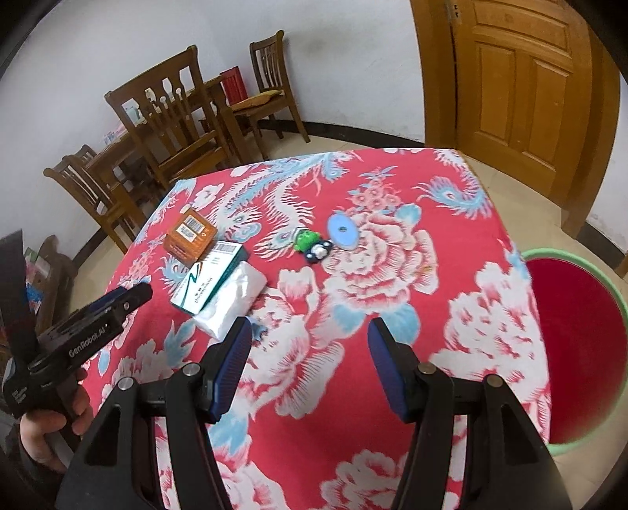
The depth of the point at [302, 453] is 5.0 in.
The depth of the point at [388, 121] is 47.5 in.
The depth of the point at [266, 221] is 11.4 in.
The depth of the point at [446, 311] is 6.6 in.
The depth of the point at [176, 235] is 8.8 in.
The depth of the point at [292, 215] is 11.2 in.
